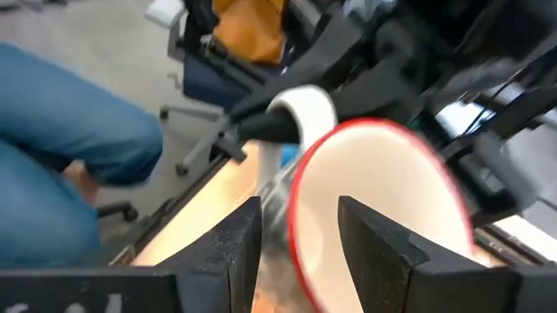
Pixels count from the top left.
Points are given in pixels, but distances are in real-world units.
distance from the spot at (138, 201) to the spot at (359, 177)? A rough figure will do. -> 129 cm
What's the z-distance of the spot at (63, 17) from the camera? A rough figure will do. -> 180 cm
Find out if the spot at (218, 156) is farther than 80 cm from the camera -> no
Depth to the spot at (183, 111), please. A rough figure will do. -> 153 cm
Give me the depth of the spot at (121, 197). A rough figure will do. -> 121 cm
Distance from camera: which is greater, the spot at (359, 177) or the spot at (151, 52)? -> the spot at (151, 52)
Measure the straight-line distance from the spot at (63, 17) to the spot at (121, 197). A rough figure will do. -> 142 cm
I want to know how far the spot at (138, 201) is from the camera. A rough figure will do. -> 123 cm
